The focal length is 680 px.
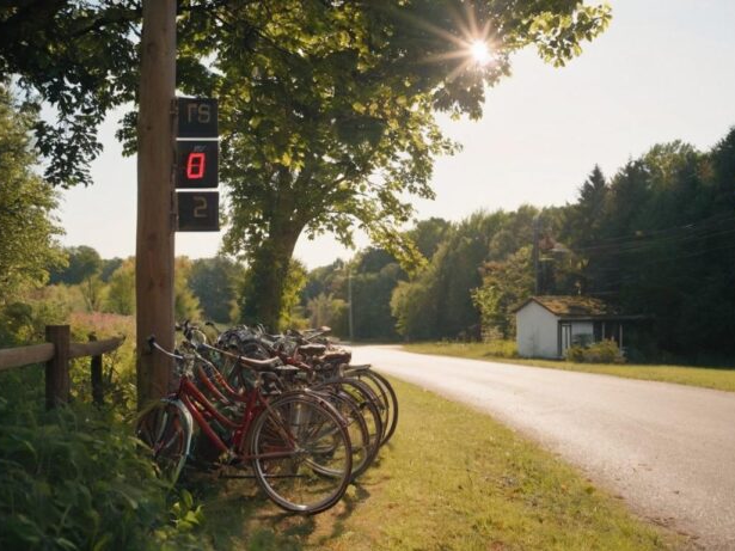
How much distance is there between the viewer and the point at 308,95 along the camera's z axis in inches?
359

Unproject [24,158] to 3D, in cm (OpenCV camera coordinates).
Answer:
(-1240, -424, 2491)

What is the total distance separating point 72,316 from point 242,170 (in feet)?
19.4

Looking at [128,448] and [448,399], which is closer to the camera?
[128,448]

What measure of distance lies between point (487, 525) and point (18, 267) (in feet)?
75.9

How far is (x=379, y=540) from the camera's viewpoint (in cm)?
482

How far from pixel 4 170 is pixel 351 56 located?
1912 cm

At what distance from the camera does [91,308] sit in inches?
807

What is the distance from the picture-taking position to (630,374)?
70.5 ft

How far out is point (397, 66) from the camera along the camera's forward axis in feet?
26.5

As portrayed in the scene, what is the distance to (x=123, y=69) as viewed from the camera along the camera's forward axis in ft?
30.8

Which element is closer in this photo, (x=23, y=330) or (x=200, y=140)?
(x=200, y=140)

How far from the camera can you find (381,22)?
25.0ft

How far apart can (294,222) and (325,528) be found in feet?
45.9

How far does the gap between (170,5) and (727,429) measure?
370 inches

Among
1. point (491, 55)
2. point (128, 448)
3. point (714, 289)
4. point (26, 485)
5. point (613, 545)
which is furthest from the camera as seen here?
point (714, 289)

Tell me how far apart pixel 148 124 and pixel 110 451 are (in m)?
3.32

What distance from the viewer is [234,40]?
9.00 meters

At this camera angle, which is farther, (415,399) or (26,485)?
(415,399)

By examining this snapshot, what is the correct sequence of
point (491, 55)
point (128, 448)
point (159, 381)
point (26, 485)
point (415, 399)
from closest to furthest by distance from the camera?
point (26, 485), point (128, 448), point (159, 381), point (491, 55), point (415, 399)

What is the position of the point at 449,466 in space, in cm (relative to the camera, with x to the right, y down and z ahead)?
(89, 207, 730)

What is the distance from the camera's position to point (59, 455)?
128 inches

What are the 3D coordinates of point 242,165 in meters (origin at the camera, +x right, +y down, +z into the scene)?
(-3.30, -2.90, 17.95)
